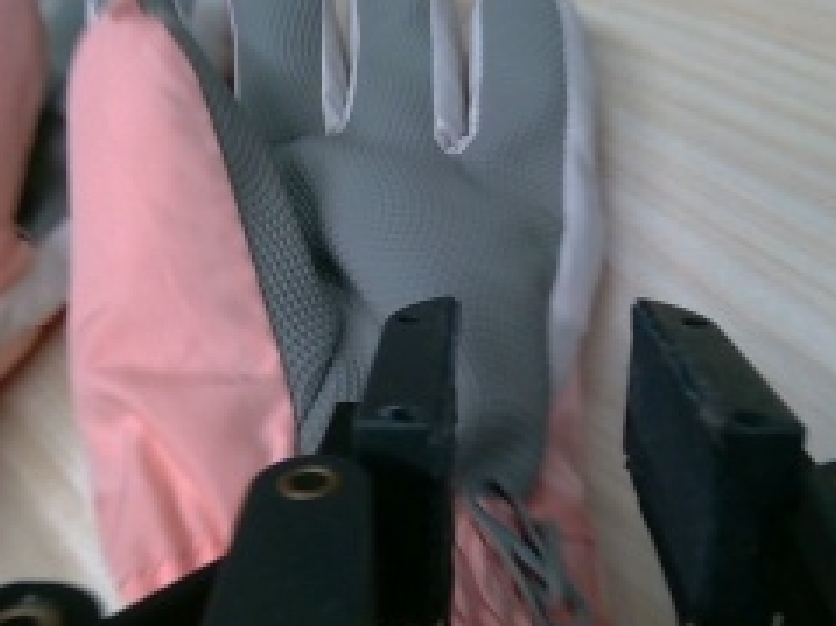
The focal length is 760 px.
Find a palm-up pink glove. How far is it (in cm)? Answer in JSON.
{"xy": [313, 201], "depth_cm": 17.2}
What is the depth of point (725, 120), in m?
0.18
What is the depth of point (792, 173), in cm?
16.7
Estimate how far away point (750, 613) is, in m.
0.07
